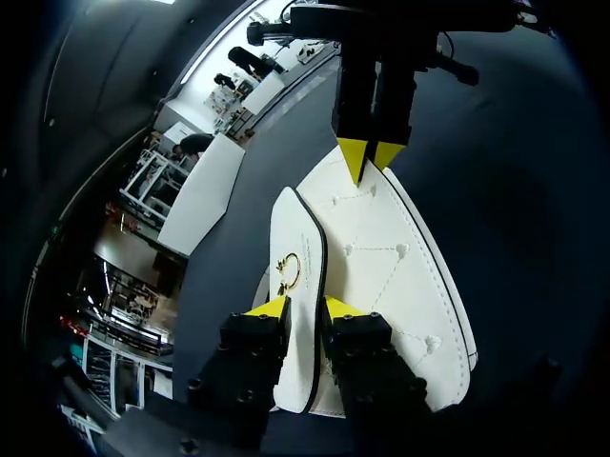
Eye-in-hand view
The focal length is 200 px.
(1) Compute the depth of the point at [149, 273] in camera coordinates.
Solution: Roughly 317.3 cm from the viewpoint.
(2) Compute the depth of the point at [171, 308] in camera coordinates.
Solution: Roughly 327.4 cm from the viewpoint.
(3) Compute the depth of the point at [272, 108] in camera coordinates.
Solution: Roughly 108.1 cm from the viewpoint.
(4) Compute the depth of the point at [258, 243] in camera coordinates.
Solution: Roughly 32.6 cm from the viewpoint.
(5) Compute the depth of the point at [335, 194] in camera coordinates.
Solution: Roughly 15.7 cm from the viewpoint.
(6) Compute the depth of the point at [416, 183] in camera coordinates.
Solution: Roughly 16.8 cm from the viewpoint.
